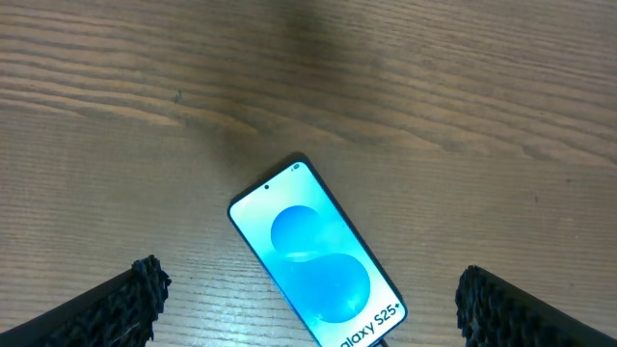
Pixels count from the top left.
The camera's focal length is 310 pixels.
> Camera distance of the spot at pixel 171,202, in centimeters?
24.4 centimeters from the camera.
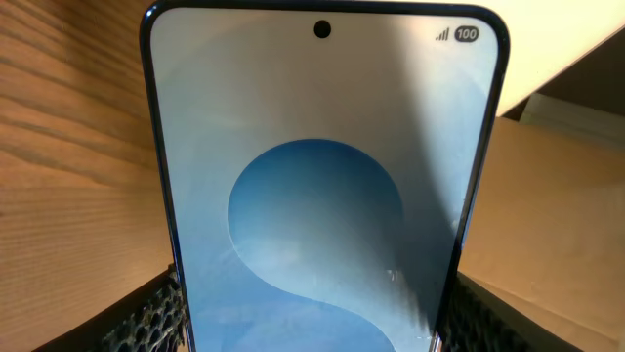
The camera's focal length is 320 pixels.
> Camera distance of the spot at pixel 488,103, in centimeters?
6.6 centimeters from the camera.
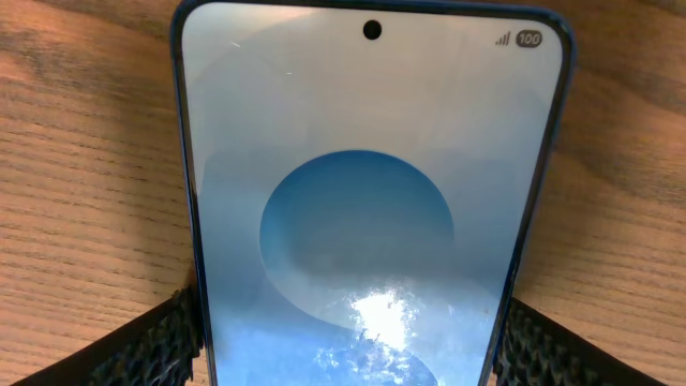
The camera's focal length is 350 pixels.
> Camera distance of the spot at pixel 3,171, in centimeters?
8.2 centimeters from the camera.
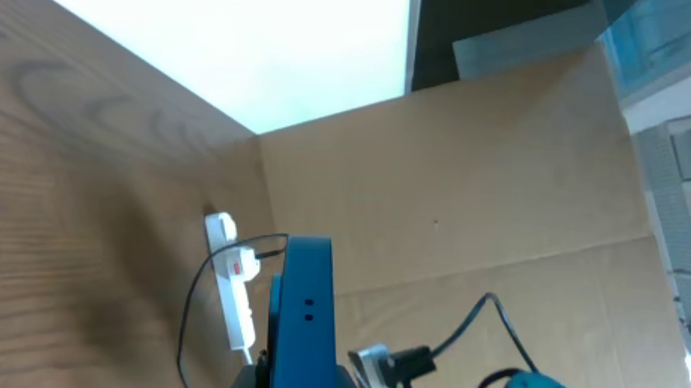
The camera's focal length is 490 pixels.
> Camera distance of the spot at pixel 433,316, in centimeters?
107.2 centimeters from the camera.
